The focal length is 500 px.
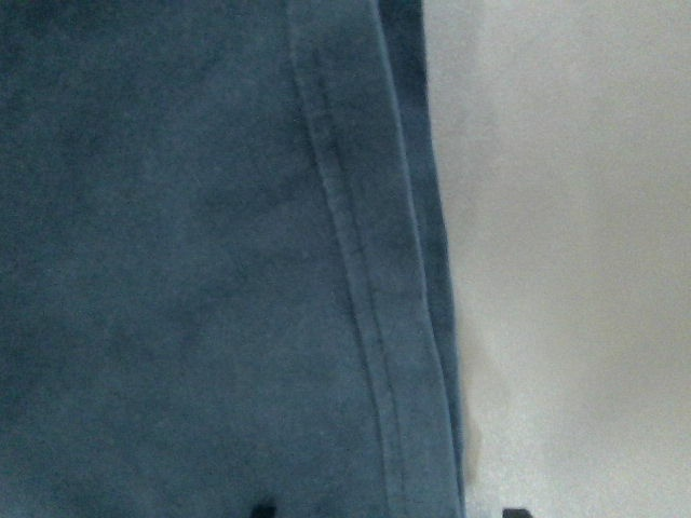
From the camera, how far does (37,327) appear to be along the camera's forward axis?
0.130m

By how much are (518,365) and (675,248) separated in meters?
0.058

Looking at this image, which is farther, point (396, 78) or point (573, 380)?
point (573, 380)

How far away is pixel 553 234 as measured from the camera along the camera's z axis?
0.479 ft

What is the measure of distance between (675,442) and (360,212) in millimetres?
130

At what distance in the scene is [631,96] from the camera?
14.1cm

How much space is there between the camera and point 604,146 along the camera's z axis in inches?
5.61

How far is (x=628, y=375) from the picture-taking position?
0.156 metres

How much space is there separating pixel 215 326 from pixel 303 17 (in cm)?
8.1

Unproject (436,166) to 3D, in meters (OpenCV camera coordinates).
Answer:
(0.025, -0.025, 0.139)

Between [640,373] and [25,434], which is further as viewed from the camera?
[640,373]

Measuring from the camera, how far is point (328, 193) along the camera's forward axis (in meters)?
0.127

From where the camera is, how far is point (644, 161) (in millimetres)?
144

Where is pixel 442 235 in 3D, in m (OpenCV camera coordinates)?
(0.027, -0.006, 0.140)

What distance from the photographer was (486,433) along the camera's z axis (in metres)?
0.155

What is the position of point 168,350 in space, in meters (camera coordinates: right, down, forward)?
(-0.048, 0.025, 0.134)

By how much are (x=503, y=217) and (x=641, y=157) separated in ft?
0.143

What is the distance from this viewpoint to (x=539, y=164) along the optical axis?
0.466 ft

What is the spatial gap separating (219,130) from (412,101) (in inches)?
1.96
